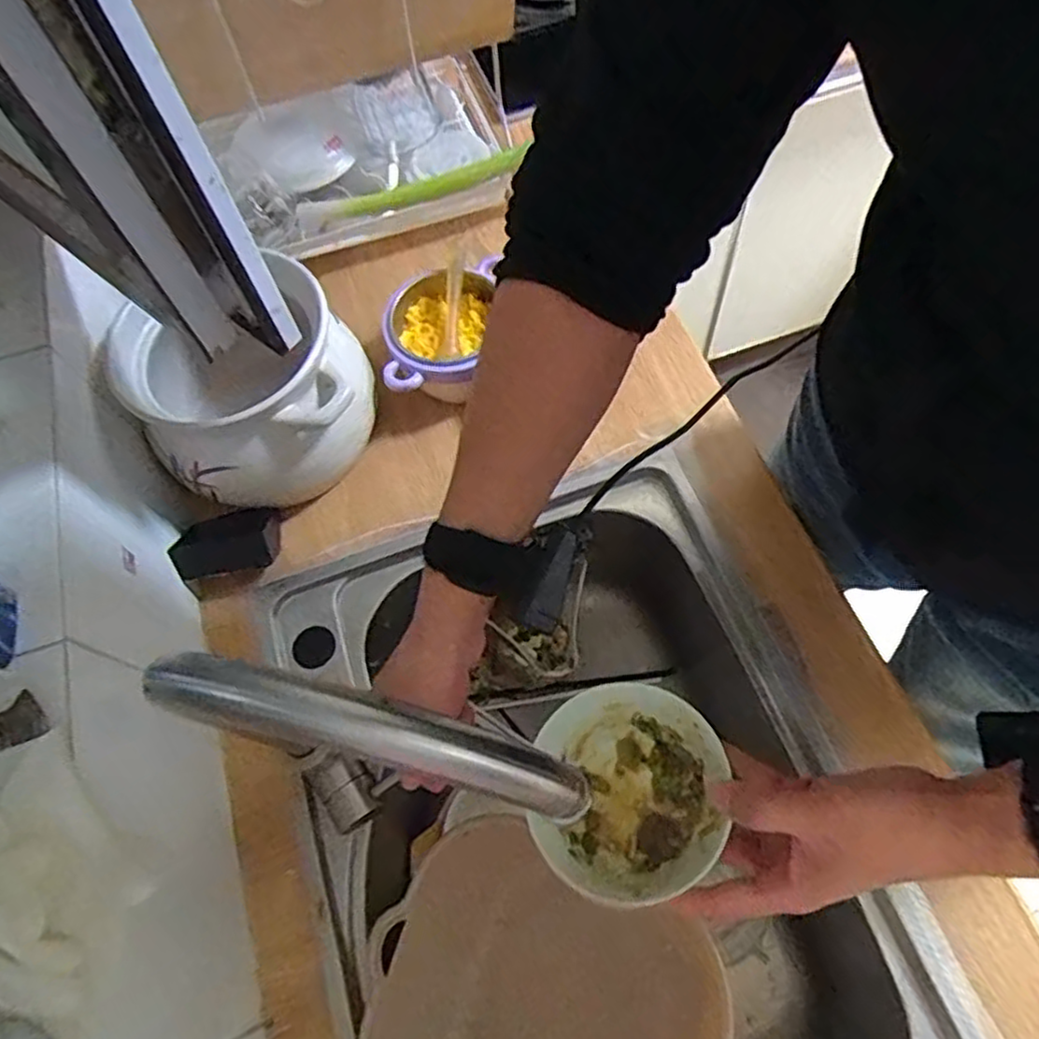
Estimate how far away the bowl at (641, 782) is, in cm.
43.5
